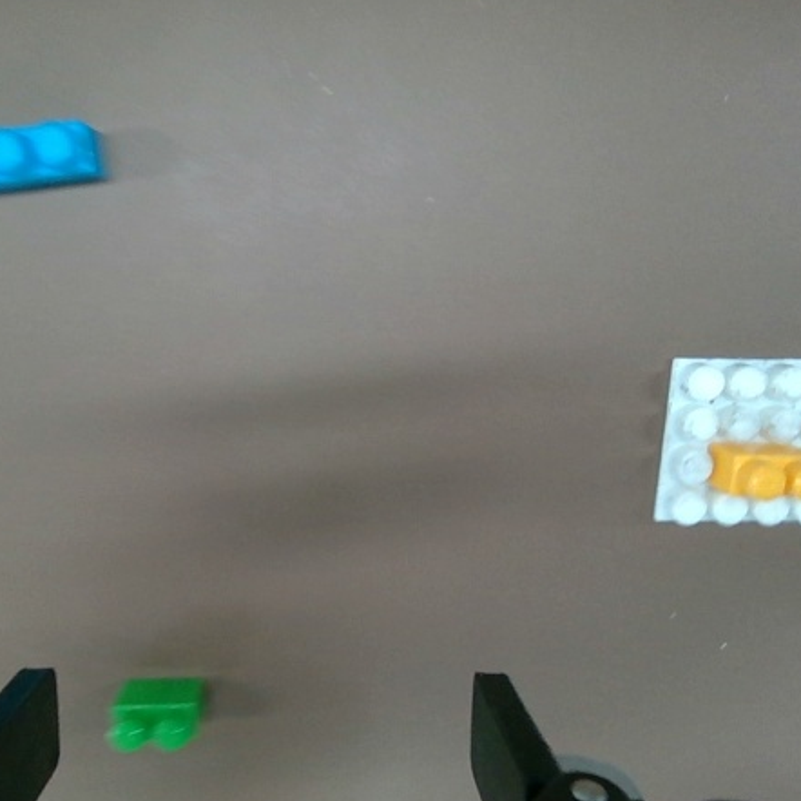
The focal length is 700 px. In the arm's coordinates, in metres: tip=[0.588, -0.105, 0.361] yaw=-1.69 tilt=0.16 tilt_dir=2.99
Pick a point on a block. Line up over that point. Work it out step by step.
Block: at (49, 153)
Going straight down, the gripper lands at: (300, 385)
Offset right in the picture ≈ -0.153 m
Offset up in the picture ≈ 0.160 m
Picture right, in the arm's axes = (cos(yaw), sin(yaw)) = (cos(-1.69), sin(-1.69)) = (-0.119, -0.993)
Picture up, in the arm's axes = (-sin(yaw), cos(yaw)) = (0.993, -0.119)
Move = offset right * picture right + offset up * picture up = -0.153 * (-0.119, -0.993) + 0.160 * (0.993, -0.119) = (0.177, 0.133) m
Target = tip + move = (0.588, -0.105) + (0.177, 0.133) = (0.765, 0.028) m
Length of the move = sqrt(0.177^2 + 0.133^2) = 0.221 m
Lined up before the move (within 0.02 m)? 0.221 >= 0.02, so no
